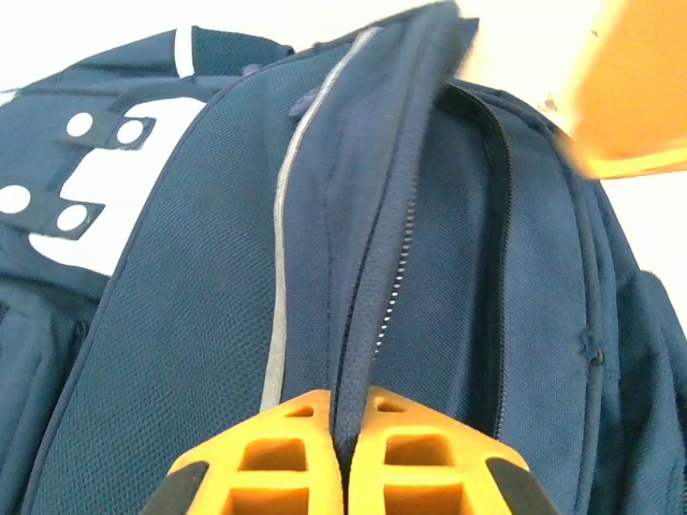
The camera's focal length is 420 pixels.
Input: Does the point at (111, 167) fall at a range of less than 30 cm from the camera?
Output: yes
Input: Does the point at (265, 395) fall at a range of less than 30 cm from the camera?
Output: yes
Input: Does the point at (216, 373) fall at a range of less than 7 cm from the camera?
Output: no
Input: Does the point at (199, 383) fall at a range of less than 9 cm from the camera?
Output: no
